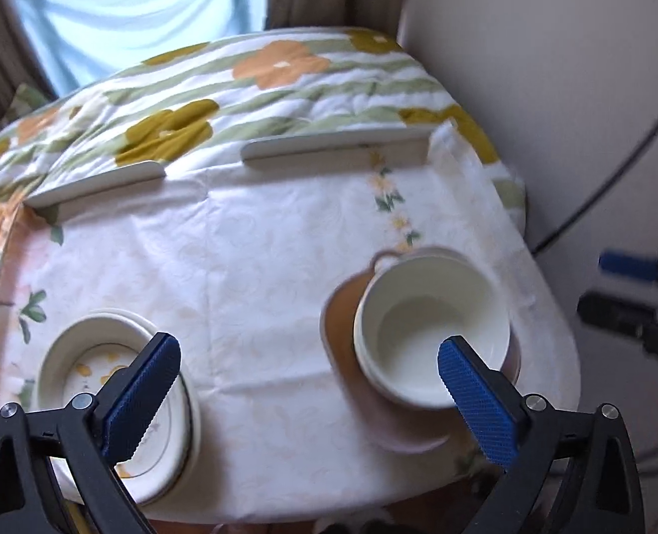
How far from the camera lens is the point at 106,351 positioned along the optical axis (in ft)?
0.763

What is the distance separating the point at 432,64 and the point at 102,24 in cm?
139.9

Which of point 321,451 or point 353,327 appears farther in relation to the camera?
point 321,451

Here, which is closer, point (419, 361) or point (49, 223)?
point (419, 361)

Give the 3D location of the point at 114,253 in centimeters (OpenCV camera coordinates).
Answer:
(-25.2, -1.2, 30.2)

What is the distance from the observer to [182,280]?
295 mm

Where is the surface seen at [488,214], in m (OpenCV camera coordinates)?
(0.170, -0.054, 0.297)

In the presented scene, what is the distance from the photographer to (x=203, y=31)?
3.240 ft

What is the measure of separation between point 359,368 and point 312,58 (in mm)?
938

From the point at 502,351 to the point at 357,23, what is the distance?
1.382m

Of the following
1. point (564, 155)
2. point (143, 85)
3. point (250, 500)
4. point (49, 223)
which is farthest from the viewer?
point (143, 85)

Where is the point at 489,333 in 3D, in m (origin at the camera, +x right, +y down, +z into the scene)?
(0.121, 0.051, 0.207)

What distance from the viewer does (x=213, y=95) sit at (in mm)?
711

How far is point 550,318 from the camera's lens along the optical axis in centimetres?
24.6

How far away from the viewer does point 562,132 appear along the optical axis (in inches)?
20.64

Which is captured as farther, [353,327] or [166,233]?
[166,233]

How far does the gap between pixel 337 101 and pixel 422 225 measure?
555mm

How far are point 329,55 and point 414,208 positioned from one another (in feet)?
2.527

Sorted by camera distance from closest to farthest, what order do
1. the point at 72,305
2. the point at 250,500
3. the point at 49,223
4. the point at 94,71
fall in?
1. the point at 250,500
2. the point at 72,305
3. the point at 49,223
4. the point at 94,71

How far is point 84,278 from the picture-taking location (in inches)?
11.20

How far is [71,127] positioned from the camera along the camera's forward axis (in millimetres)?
626

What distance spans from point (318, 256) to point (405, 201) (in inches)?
5.00

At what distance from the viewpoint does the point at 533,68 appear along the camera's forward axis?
52.6 cm
